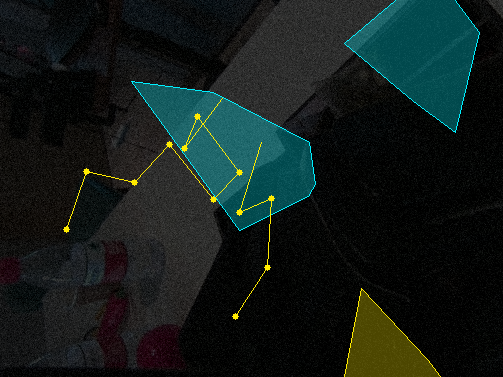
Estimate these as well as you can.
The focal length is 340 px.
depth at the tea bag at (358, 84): 0.22 meters
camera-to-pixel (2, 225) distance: 2.22 meters
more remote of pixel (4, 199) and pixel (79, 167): pixel (79, 167)
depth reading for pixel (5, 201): 2.31 meters
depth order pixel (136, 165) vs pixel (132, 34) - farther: pixel (136, 165)
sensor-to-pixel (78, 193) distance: 1.59 meters
